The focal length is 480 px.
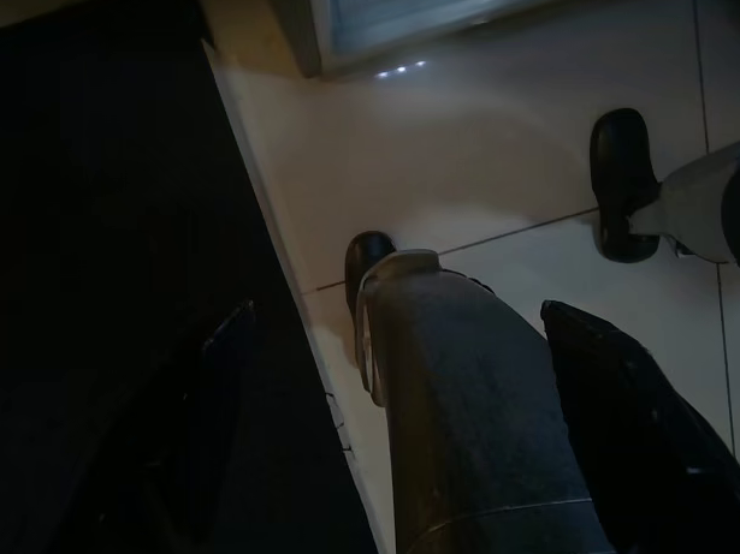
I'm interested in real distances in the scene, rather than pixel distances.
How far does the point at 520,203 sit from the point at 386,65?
0.763 feet

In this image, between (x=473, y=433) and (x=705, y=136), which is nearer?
(x=473, y=433)

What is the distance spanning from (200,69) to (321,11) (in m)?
0.272

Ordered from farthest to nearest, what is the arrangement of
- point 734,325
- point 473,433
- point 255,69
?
point 734,325 > point 255,69 > point 473,433

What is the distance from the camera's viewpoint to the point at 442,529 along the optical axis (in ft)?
0.348

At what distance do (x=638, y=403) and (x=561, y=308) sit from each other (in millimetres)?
31

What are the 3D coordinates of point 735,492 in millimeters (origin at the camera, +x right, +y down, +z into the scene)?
(48, 28, 62)

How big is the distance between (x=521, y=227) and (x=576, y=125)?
0.139 meters

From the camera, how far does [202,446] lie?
7.9 centimetres

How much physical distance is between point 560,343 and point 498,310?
0.299ft

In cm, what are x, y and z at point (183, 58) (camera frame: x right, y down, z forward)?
(-20.9, -24.6, 53.2)

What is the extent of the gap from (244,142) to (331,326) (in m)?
0.249

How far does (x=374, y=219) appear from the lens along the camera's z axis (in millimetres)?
592

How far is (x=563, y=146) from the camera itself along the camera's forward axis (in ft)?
1.918

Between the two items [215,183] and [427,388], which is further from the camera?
[215,183]

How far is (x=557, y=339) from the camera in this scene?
10.0 centimetres

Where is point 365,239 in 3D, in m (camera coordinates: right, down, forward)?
(-0.005, -0.046, 0.586)

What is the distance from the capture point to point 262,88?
547 mm

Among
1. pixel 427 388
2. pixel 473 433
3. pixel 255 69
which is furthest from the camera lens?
pixel 255 69

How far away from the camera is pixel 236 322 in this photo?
100 mm

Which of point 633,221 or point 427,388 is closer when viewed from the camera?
point 427,388

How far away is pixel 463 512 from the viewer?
10.5cm

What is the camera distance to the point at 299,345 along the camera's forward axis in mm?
615
